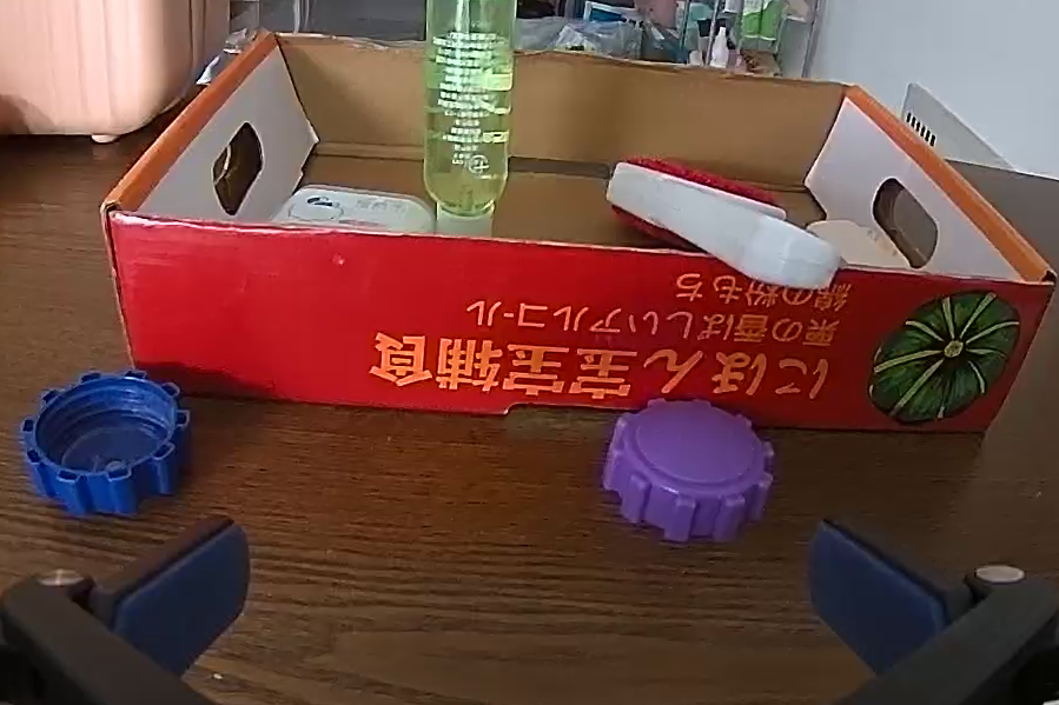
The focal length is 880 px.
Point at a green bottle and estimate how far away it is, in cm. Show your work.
Location: (467, 10)
Edge pixels: (427, 104), (510, 105)
Span in the image = √((510 − 427)² + (105 − 104)²) = 83 px
True span ≈ 3.0 cm
Distance = focal length × true span ÷ span in the image = 880 × 3.0 ÷ 83 = 31.8 cm
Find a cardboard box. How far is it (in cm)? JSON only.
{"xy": [566, 306], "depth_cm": 27.0}
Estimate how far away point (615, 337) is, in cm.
27.8
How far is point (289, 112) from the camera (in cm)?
44.0
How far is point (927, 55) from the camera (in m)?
1.377
